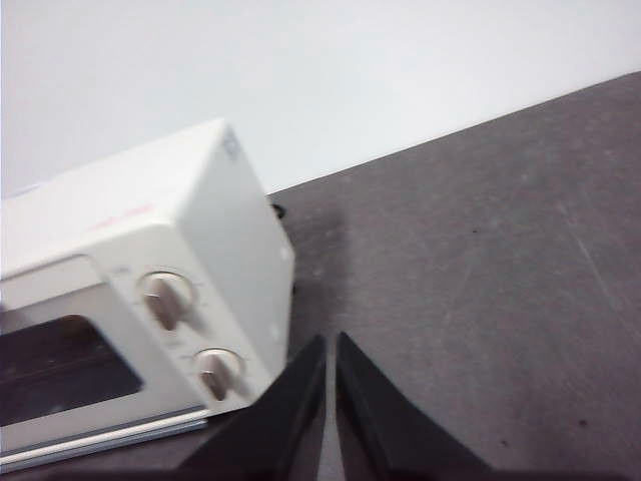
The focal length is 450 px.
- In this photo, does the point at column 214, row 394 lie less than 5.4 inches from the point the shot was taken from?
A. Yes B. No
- B
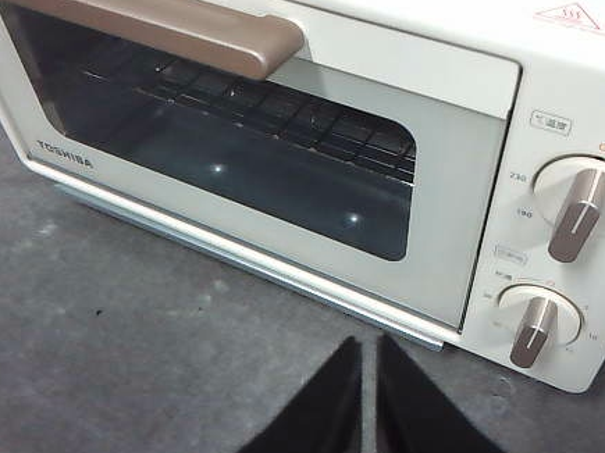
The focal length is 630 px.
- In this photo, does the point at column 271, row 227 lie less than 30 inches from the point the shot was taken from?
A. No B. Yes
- B
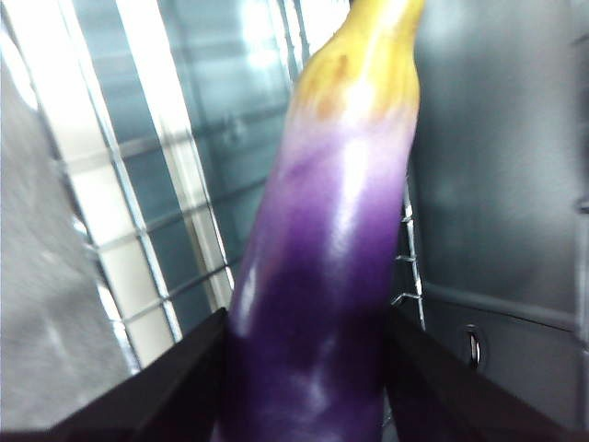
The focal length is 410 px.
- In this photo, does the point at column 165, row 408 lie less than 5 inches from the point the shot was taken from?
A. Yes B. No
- A
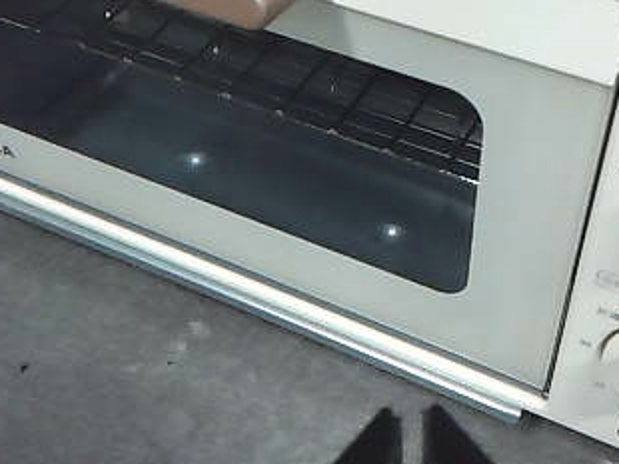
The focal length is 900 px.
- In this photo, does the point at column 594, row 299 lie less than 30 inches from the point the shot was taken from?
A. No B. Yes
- B
